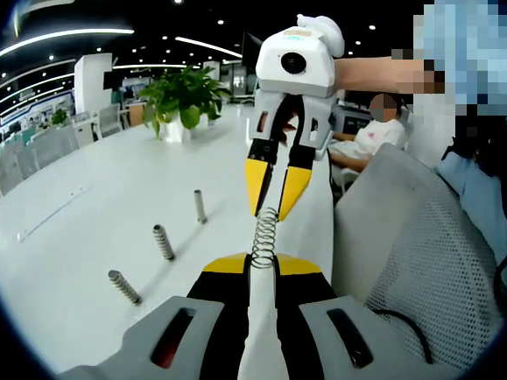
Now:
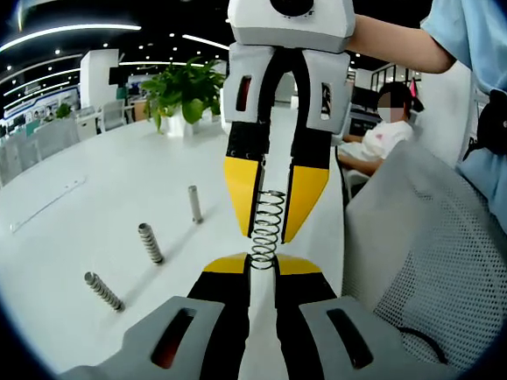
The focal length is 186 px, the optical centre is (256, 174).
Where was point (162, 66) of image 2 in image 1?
[155, 69]
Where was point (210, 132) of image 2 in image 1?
[207, 137]
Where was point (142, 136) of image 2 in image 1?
[141, 141]
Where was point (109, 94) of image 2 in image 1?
[103, 98]
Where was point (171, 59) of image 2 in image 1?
[164, 62]
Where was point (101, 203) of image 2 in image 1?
[109, 208]
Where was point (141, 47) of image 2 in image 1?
[134, 51]
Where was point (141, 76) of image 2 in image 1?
[134, 79]
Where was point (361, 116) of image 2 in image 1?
[354, 113]
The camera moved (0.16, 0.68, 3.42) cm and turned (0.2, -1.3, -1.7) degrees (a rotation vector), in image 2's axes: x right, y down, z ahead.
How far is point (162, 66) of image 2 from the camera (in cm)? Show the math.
Match in image 1: (155, 69)
Lens distortion: too large to triangulate
Depth ≈ 485.2 cm
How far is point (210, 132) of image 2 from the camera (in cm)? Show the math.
Match in image 1: (207, 137)
Lens distortion: small
Corrected for the turn = (207, 137) rotated by (-0.2, 1.3, 1.7) degrees = (213, 137)
Shift in y = 137 − 132 = 5 px, too small to triangulate
Depth ≈ 72.4 cm
